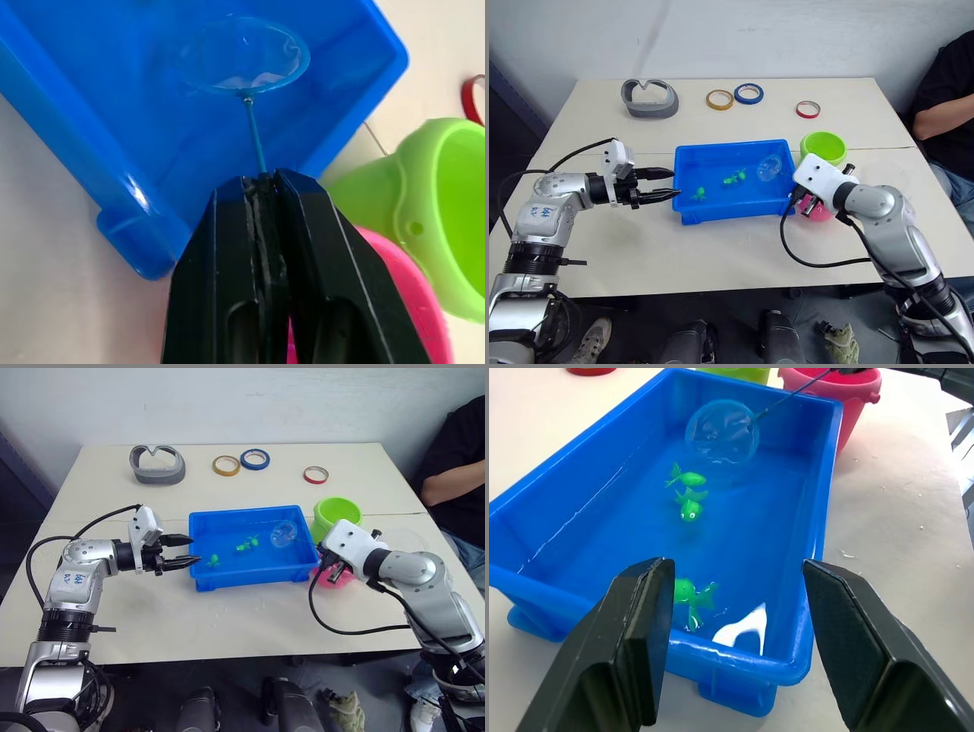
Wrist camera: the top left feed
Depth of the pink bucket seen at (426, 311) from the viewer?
Looks like 16.6 cm.
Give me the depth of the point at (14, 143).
About 16.4 cm.
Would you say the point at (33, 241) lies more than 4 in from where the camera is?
Yes.
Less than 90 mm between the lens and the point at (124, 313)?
No.
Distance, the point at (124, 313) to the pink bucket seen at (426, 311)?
Around 13.7 cm, point to point.
